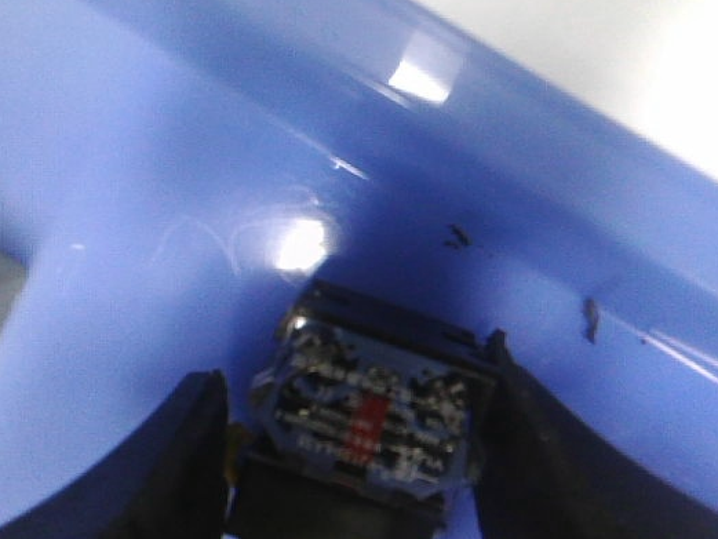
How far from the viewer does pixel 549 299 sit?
12.9 cm

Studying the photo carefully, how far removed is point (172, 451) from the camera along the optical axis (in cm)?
9.3

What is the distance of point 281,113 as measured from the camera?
4.84 inches

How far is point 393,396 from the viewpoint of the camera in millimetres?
105

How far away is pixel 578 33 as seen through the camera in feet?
0.408

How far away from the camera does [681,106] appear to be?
126 millimetres

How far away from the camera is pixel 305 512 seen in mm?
105

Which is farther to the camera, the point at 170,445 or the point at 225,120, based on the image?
the point at 225,120

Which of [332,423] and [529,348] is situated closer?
[332,423]

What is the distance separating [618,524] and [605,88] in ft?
0.270

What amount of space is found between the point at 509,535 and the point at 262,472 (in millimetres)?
39

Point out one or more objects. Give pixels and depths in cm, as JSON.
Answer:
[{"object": "button", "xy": [365, 419], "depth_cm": 10.5}, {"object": "tray wall", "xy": [572, 167], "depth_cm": 9.9}]

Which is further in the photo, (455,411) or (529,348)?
(529,348)

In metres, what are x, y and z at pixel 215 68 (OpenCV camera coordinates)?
(-0.026, -0.036, 0.120)

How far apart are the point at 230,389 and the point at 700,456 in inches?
3.61

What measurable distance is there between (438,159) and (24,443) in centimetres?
10.1

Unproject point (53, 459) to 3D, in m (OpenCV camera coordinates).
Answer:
(-0.062, 0.039, 0.139)

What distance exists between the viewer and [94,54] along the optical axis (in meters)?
0.125
